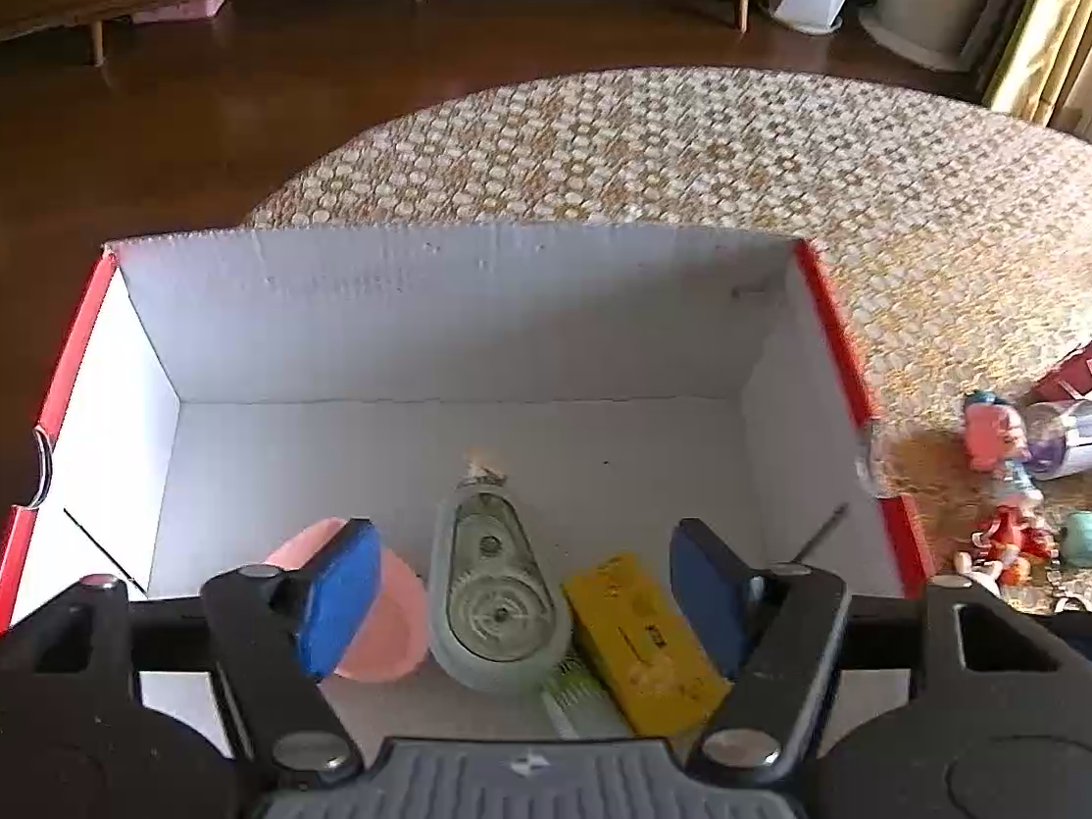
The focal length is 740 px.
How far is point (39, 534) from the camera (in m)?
0.192
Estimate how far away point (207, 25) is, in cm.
157.0
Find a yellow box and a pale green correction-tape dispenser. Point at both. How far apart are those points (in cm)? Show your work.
Yellow box: pixel (648, 647), depth ≈ 24.6 cm
Pale green correction-tape dispenser: pixel (496, 588), depth ≈ 25.5 cm
Gap in the image plane ≈ 5.8 cm
Depth gap = 25.5 − 24.6 = 0.9 cm
Straight-line distance = √(gap in the image plane² + depth gap²) = √(5.8² + 0.9²) = 5.9 cm
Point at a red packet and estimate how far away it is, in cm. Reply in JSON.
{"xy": [1079, 373], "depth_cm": 34.0}
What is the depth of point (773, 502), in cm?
30.0
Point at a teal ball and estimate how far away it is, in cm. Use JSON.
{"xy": [1089, 539], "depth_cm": 28.8}
